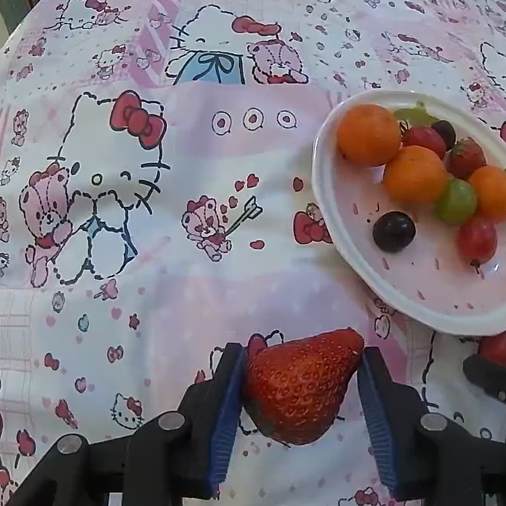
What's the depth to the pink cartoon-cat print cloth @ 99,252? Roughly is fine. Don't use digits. Seven inches.
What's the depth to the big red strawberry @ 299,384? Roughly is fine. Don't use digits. Four inches.
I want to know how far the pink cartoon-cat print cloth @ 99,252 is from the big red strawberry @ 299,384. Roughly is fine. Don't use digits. Six inches.
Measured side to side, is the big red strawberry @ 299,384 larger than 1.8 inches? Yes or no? No.
